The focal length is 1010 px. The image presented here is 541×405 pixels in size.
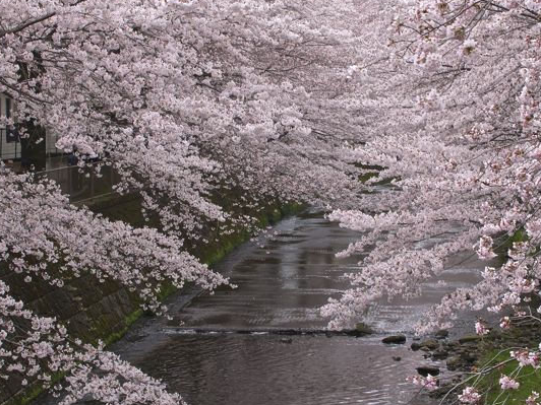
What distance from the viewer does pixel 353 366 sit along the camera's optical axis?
17780mm

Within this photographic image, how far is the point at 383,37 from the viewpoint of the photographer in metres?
19.4

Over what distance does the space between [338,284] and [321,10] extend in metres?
7.86

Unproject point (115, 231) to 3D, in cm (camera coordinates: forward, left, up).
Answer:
(1418, 217, -41)

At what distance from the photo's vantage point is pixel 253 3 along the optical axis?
50.3 feet

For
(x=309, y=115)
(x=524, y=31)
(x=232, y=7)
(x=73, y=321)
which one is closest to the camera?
(x=524, y=31)

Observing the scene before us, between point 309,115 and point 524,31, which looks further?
point 309,115

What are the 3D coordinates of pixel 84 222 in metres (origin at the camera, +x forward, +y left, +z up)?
(13.58, 2.48, -0.27)

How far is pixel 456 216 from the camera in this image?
14.0 metres

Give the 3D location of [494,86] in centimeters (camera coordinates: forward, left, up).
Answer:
(1497, -332, 172)

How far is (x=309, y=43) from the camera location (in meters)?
25.1

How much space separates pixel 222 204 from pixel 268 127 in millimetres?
15512

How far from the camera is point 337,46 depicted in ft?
83.0

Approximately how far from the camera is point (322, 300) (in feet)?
77.3

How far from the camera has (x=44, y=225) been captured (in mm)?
12853

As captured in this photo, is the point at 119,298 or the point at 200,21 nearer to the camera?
the point at 200,21

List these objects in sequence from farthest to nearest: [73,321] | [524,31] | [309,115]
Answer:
[309,115] → [73,321] → [524,31]

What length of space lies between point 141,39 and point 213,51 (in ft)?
29.1

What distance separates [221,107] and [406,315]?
8.66 metres

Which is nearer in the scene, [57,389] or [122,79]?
[122,79]

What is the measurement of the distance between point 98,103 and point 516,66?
18.3 ft

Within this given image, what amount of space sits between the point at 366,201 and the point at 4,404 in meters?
10.8

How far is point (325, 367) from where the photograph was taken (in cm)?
1775
